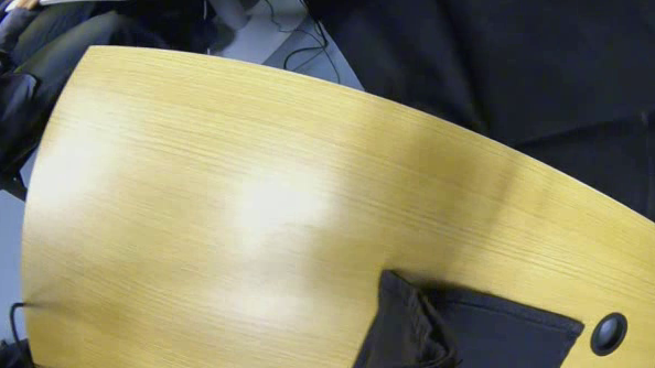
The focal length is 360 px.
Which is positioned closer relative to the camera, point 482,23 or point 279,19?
point 482,23

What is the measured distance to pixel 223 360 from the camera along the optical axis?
0.705 ft

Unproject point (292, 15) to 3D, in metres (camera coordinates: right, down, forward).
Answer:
(-0.148, -0.592, 0.985)

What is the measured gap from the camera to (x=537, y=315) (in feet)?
0.68

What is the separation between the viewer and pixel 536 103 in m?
0.57

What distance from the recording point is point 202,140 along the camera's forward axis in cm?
21.0

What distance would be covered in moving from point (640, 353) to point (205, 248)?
0.41 meters

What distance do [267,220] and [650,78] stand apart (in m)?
0.54

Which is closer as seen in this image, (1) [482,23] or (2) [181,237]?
(2) [181,237]

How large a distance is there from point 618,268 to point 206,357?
338mm

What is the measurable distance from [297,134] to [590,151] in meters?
0.58

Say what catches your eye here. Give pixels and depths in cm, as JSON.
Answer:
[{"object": "pale wooden worktop", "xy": [193, 220], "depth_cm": 21.3}, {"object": "jeans", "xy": [492, 353], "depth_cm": 20.6}]

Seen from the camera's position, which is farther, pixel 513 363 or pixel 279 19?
pixel 279 19

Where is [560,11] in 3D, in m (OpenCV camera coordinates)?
(0.316, -0.336, 0.405)

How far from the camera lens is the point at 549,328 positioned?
0.21m

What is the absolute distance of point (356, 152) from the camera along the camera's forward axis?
212 millimetres

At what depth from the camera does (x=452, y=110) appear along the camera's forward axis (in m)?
0.76

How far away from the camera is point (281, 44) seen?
1000 millimetres
